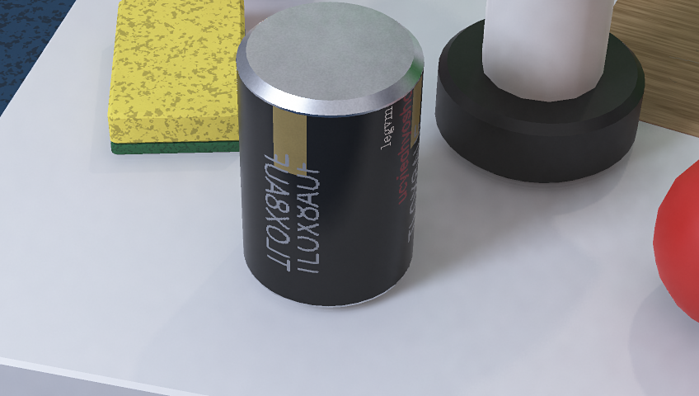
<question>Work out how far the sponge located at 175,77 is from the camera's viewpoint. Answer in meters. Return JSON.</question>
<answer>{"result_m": 0.728}</answer>
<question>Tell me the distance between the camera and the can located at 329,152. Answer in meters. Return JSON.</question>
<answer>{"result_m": 0.587}</answer>
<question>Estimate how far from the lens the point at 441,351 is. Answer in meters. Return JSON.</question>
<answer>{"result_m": 0.630}</answer>
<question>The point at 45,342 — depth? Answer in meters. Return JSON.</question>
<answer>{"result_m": 0.630}</answer>
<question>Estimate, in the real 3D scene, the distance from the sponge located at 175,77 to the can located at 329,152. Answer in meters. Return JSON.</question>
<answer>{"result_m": 0.165}</answer>
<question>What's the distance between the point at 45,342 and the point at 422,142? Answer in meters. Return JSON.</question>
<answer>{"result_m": 0.208}</answer>
